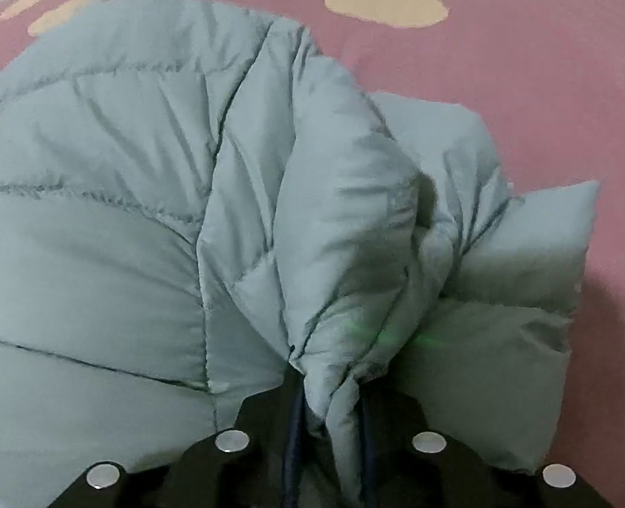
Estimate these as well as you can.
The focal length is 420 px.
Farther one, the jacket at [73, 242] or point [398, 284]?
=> The jacket at [73, 242].
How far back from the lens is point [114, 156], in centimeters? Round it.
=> Around 14 cm.
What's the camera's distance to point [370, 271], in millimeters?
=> Around 100 mm.
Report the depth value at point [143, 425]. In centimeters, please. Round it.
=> Around 11 cm.
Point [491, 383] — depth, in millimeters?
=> Around 96 mm.
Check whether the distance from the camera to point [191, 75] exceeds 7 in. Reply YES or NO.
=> NO.
